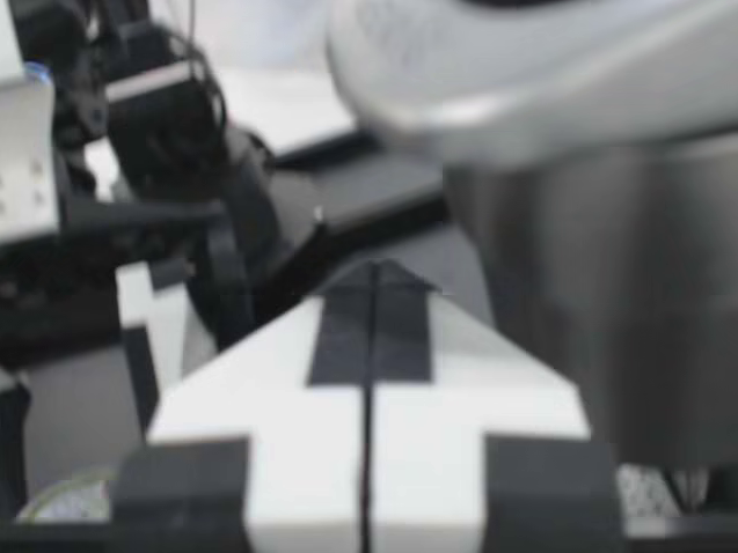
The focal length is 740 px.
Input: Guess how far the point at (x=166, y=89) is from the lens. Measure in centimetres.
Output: 50.5cm
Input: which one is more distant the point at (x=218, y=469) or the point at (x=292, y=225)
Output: the point at (x=292, y=225)
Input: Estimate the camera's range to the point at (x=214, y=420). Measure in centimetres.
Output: 7.1cm
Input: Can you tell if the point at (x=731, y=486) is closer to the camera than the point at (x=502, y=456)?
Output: no
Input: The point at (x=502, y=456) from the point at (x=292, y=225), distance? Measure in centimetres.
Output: 57.2cm
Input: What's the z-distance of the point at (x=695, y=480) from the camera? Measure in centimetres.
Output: 33.8cm
